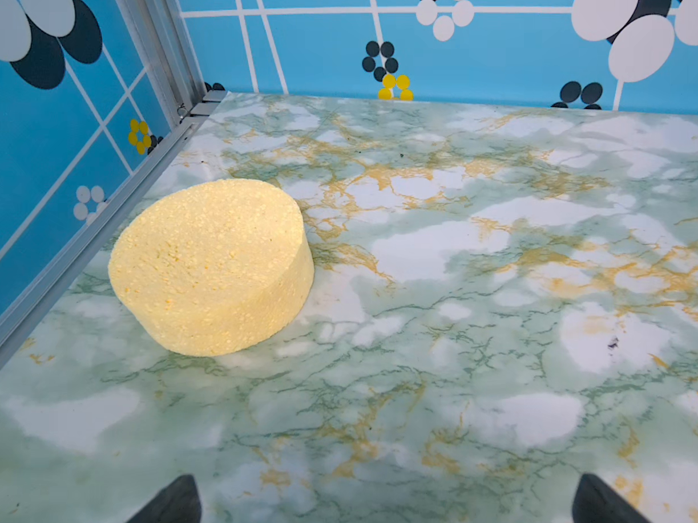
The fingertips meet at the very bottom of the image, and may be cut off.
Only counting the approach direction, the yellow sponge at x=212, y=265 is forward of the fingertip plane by 11.9 centimeters.
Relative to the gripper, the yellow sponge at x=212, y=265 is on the left.
